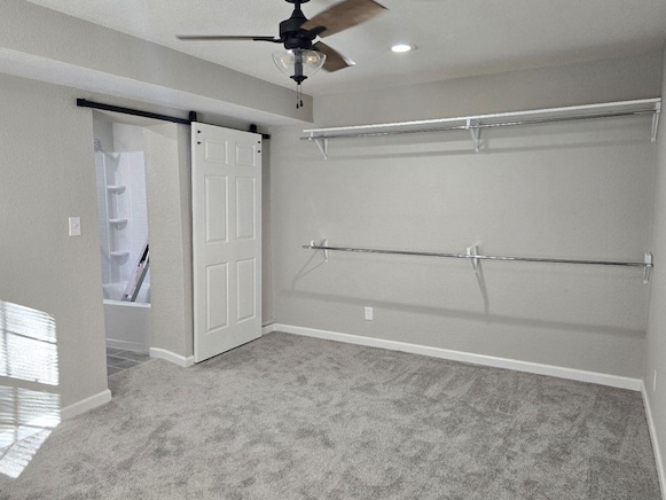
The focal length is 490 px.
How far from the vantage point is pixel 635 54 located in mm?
3235

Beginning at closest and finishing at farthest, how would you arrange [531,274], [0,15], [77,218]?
[0,15]
[77,218]
[531,274]

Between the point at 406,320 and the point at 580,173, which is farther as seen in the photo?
the point at 406,320

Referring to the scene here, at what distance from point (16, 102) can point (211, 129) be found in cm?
147

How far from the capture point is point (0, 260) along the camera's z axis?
2684mm

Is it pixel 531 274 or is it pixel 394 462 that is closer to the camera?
pixel 394 462

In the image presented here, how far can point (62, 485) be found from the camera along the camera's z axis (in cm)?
233

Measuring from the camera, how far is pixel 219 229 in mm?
4154

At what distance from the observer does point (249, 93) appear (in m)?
3.70

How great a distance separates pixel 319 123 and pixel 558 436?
10.4 ft

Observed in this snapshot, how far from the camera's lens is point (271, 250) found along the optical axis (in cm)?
491

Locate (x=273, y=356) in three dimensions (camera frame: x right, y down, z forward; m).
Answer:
(-0.51, 0.91, 4.22)

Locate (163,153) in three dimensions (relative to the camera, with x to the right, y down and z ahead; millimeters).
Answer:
(-1354, -773, 3878)

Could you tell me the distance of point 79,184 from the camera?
307cm

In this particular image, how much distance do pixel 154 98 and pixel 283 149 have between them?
1598 millimetres

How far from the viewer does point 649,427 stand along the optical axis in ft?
9.39

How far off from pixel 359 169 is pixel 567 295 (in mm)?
1977

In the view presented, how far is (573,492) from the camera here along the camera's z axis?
2.28 metres

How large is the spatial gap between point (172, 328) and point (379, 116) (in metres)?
2.52

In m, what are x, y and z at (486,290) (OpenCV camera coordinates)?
(1.22, 0.32, 3.92)

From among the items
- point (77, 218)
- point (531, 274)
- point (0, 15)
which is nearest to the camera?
point (0, 15)

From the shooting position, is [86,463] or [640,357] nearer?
[86,463]

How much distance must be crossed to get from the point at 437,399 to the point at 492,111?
7.18 feet
